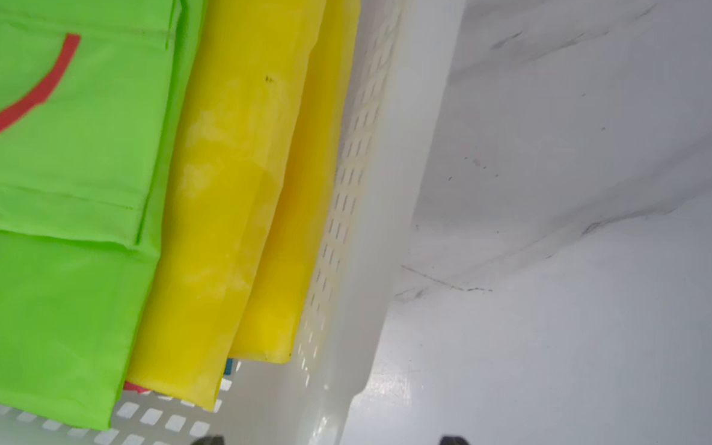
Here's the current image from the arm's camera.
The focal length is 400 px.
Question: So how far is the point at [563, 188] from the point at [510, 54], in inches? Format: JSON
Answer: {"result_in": 3.0}

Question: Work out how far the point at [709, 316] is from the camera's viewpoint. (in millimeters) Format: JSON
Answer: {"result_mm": 235}

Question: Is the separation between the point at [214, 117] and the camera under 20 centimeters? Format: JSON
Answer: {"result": true}

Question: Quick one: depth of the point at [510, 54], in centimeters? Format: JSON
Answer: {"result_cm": 23.0}

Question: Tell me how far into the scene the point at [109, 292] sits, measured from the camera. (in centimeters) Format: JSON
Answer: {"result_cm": 14.5}

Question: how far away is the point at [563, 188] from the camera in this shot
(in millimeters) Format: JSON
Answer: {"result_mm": 232}

